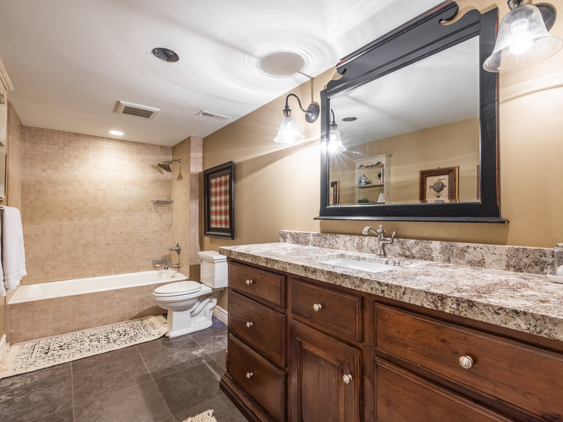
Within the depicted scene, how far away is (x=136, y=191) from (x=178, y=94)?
2.21 meters

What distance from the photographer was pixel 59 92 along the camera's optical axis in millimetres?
2510

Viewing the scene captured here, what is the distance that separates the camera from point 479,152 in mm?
1256

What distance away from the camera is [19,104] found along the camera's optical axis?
2.79m

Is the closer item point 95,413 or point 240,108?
point 95,413

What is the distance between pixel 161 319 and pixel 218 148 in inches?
86.9

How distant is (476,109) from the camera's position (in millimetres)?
1276

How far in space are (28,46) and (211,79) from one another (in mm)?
1107

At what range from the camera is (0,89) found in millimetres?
1653

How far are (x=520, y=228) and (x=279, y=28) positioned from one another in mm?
1586

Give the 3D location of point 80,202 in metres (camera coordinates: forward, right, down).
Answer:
(3.83, -2.65, -0.11)

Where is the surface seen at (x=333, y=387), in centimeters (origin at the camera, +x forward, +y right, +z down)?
(120, 22, 76)

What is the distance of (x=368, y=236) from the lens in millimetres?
1727

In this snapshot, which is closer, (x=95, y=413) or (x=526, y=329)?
(x=526, y=329)

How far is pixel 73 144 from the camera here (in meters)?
3.80

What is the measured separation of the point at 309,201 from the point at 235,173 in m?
1.25

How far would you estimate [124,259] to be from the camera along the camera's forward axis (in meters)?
4.07

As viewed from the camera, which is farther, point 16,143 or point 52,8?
point 16,143

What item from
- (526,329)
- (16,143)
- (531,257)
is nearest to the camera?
(526,329)

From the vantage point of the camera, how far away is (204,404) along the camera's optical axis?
1.93 metres

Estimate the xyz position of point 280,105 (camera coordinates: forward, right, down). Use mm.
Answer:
(2517, -3, -940)

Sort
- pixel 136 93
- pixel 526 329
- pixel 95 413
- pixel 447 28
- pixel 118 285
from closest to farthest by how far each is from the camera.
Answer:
pixel 526 329, pixel 447 28, pixel 95 413, pixel 136 93, pixel 118 285

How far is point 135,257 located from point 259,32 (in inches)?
142
